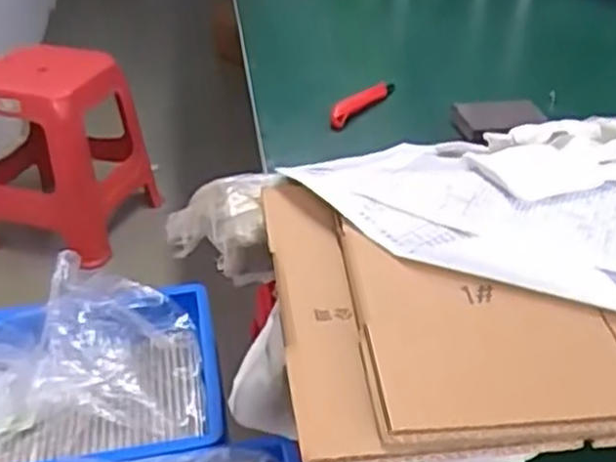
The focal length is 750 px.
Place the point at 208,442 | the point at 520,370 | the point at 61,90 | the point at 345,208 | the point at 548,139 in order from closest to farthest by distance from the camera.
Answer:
the point at 520,370 → the point at 345,208 → the point at 548,139 → the point at 208,442 → the point at 61,90

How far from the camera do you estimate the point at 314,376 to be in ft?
1.574

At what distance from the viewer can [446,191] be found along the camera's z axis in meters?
0.615

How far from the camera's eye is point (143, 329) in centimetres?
106.1

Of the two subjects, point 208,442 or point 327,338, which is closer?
point 327,338

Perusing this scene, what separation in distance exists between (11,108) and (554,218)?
63.55 inches

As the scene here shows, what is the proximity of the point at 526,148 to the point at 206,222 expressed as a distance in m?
0.293

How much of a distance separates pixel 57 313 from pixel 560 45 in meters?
1.267

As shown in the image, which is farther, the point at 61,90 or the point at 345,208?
the point at 61,90

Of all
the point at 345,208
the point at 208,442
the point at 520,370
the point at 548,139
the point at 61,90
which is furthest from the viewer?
the point at 61,90

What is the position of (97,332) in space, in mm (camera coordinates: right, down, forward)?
(-265, 128, 974)

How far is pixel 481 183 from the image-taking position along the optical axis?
2.061 ft

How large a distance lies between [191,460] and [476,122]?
0.501 m

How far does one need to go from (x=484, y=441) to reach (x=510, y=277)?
132 millimetres

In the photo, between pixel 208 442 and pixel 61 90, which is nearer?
pixel 208 442

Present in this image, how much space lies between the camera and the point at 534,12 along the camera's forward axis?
1.732m

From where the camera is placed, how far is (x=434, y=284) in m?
0.523

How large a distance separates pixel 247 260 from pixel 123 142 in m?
1.552

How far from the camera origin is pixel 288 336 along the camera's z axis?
1.641ft

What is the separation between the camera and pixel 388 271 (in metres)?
0.535

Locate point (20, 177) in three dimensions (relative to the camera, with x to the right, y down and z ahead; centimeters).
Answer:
(-72.0, -13.5, 193.7)

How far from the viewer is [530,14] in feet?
5.706

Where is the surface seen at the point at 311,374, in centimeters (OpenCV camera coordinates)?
(0.3, 9.1, 48.0)
